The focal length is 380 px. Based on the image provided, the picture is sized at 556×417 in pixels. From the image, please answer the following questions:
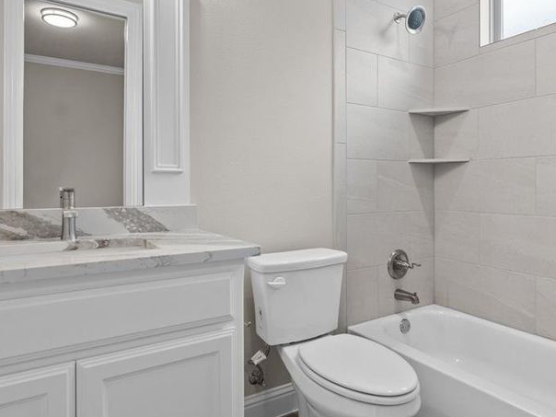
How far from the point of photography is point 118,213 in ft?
4.67

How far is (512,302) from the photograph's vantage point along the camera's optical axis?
2.03 metres

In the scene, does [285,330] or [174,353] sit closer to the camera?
[174,353]

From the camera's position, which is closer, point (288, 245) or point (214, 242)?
point (214, 242)

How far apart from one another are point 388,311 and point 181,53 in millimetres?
1704

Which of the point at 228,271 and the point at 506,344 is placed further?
the point at 506,344

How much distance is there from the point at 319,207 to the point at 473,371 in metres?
1.13

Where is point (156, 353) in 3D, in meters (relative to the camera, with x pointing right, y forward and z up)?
(-0.31, 1.01, -0.37)

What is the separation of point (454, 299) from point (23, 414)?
2.15 metres

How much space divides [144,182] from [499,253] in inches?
72.0

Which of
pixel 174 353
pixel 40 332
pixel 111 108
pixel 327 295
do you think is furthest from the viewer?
pixel 327 295

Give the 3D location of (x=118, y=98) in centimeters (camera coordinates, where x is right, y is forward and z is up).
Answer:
(-61, 143, 42)

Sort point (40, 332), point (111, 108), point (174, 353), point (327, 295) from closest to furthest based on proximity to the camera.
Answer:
point (40, 332)
point (174, 353)
point (111, 108)
point (327, 295)

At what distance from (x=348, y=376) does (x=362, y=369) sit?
0.08m

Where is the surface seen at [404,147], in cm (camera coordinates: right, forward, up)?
(74, 223, 36)

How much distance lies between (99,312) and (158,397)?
0.93 ft

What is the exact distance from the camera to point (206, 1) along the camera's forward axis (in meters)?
1.57

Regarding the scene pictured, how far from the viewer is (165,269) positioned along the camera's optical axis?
3.29 ft

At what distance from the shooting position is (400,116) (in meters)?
2.21

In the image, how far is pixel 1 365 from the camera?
835 millimetres

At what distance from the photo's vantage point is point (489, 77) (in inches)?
80.5

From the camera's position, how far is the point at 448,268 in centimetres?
233

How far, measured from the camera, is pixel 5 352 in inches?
32.6
